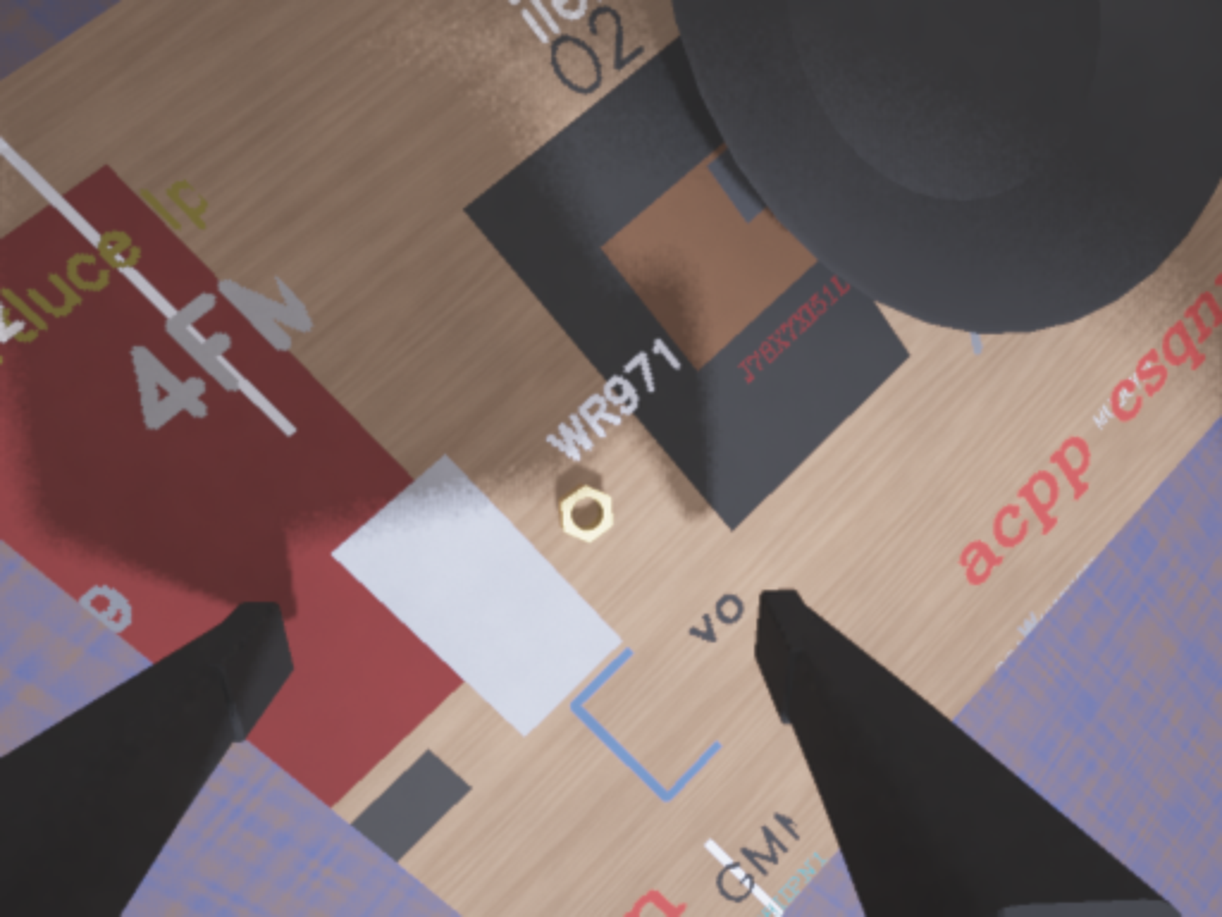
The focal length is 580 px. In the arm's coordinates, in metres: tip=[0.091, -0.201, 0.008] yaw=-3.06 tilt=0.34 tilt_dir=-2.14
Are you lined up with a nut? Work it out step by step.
Nut: at (595, 524)
Where the gripper would land: (515, 596)
Gap right in the picture ≈ 0.022 m
Gap up in the picture ≈ 0.019 m
Picture right, in the arm's axes = (cos(yaw), sin(yaw)) = (cos(-3.06), sin(-3.06)) = (-0.997, -0.082)
Picture up, in the arm's axes = (-sin(yaw), cos(yaw)) = (0.082, -0.997)
Move = gap right × picture right + gap up × picture up = 0.022 × (-0.997, -0.082) + 0.019 × (0.082, -0.997) = (-0.020, -0.021) m
New position = tip + move = (0.091, -0.201) + (-0.020, -0.021) = (0.071, -0.222) m
Distance to move = √((-0.020)² + (-0.021)²) = 0.029 m
Lined up (within 0.02 m)? 0.029 ≥ 0.02, so no
